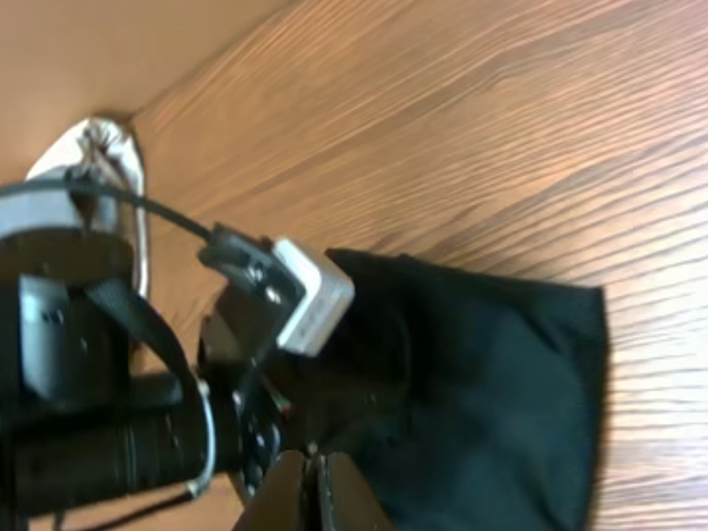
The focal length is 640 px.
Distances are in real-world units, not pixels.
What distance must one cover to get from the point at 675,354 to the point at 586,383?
0.052 metres

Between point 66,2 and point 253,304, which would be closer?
point 253,304

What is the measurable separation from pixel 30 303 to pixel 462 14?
392mm

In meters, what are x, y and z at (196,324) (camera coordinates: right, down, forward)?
(-0.169, 0.063, 0.675)

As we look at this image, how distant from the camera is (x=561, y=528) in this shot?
0.406m

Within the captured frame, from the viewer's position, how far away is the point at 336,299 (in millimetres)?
292

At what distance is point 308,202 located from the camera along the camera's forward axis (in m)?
0.582

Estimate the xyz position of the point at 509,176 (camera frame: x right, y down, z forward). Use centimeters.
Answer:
(10.9, -6.3, 45.9)

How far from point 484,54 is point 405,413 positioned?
268mm

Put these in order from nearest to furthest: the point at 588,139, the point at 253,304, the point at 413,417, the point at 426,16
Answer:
the point at 253,304, the point at 588,139, the point at 413,417, the point at 426,16

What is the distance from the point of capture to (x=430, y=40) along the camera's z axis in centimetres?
50.8

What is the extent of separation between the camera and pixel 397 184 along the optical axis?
520 mm

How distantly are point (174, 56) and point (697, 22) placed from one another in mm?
498

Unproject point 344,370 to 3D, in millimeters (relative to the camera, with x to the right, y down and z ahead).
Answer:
(-6, 58, 356)

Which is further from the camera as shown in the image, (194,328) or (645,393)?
(194,328)

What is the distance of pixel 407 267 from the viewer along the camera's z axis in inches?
18.74

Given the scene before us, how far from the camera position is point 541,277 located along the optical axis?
439 mm

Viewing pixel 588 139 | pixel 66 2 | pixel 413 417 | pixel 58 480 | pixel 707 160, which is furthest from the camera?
pixel 66 2

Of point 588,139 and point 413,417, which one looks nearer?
point 588,139

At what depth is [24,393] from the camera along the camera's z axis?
0.235 m

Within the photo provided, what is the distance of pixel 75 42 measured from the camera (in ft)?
2.027

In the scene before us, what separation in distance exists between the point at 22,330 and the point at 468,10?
15.71 inches

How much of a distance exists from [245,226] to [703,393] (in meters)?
0.417
